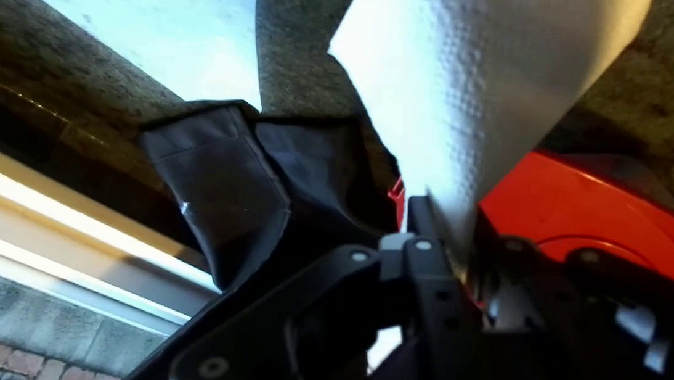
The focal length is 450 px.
[request] Does the white napkin at (x=482, y=68) sit beyond the 300 millimetres mark from the camera?
A. Yes
B. No
[reply] B.
[request] How far back from the lens is the surface at (x=546, y=203)?
A. 451 millimetres
B. 1763 millimetres
C. 892 millimetres
D. 228 millimetres
[reply] D.
[request] Is the surface at (x=503, y=195) further away from the camera than the surface at (x=634, y=163)?
A. Yes
B. No
[reply] B.
[request] Need to know if the surface at (x=322, y=91) is further from the camera than the surface at (x=314, y=3).
A. Yes
B. No
[reply] A.
[request] Estimate depth: the surface at (x=188, y=2).
A. 128 millimetres
B. 278 millimetres
[reply] B.
[request] How far from the camera would you say the surface at (x=159, y=192) is?
A. 221 millimetres
B. 150 millimetres
C. 327 millimetres
D. 483 millimetres
[reply] D.
